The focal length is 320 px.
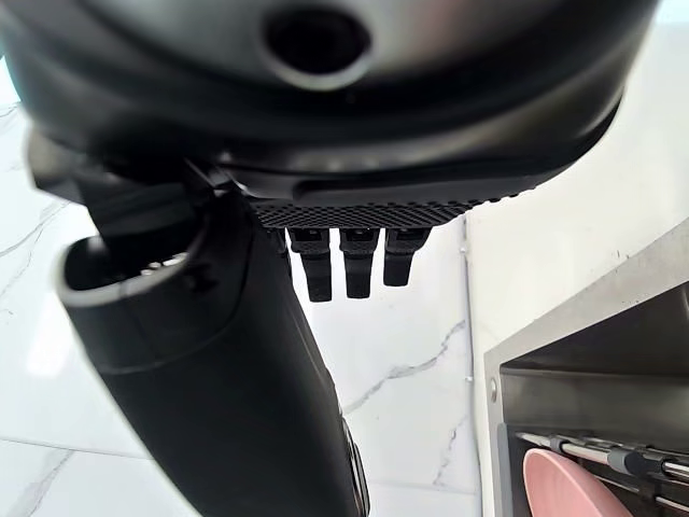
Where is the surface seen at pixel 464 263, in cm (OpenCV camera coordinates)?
(20.6, -1.2, 55.6)

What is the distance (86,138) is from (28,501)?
2.061 ft

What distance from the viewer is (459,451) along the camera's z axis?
0.458m

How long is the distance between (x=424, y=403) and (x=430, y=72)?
50.3 centimetres

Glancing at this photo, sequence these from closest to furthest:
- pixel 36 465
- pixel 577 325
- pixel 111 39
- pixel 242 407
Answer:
1. pixel 111 39
2. pixel 242 407
3. pixel 577 325
4. pixel 36 465

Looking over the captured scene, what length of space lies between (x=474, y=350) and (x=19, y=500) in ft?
2.195

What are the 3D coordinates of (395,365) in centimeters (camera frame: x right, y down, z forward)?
(7.9, 14.7, 50.1)

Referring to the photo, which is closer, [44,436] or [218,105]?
[218,105]

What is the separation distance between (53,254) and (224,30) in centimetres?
71.3

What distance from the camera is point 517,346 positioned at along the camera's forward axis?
265 mm

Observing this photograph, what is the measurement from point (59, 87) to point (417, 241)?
0.130 meters

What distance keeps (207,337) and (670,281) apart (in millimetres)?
151

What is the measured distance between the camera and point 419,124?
50 millimetres

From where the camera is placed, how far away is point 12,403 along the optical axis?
46.7 cm

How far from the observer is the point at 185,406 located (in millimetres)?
57

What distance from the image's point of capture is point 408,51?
43 mm

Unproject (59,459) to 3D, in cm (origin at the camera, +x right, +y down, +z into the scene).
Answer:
(-38.9, 25.8, 44.2)

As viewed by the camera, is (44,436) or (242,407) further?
(44,436)

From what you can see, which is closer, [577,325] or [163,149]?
[163,149]

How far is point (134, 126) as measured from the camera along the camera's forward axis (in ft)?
0.153

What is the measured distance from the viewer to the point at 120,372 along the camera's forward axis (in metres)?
0.052

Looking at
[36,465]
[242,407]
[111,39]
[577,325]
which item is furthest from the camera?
[36,465]

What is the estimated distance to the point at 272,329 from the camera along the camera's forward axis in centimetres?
6.2
